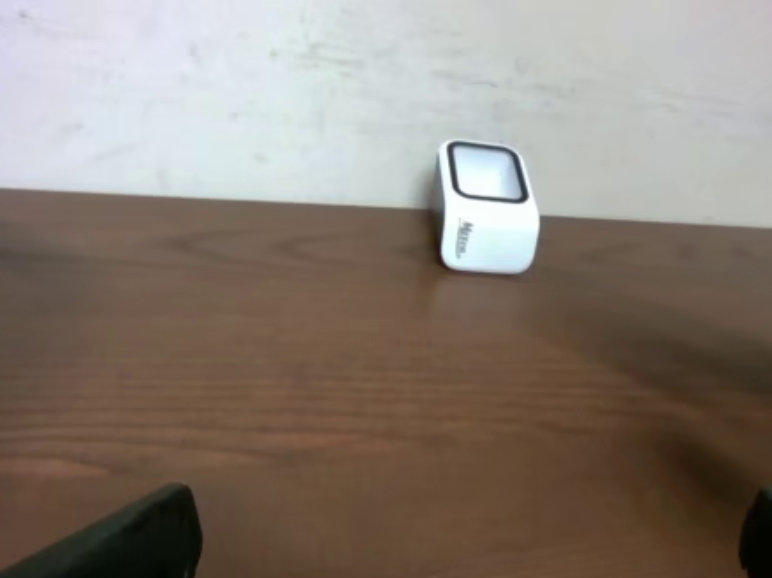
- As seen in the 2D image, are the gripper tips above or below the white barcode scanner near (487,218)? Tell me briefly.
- In the 2D image, the gripper tips are below the white barcode scanner near (487,218).
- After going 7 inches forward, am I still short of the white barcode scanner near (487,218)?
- yes
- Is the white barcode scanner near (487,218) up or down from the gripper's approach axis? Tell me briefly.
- It's down in the gripper's frame.
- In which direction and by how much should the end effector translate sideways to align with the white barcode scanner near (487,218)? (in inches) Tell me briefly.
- 0.7 inches to the right, roughly.
